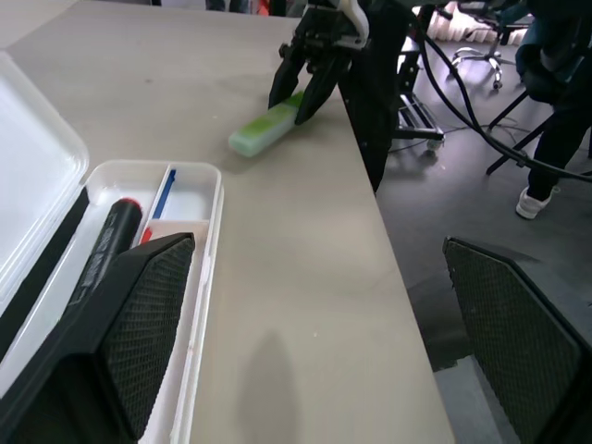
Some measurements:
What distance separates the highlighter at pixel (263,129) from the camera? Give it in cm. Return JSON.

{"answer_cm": 32.3}

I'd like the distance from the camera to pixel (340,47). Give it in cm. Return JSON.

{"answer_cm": 33.7}

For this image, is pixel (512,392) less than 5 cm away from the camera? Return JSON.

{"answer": false}

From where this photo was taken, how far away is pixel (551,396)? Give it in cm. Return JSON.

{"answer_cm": 6.2}

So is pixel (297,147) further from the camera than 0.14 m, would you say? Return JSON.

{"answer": true}

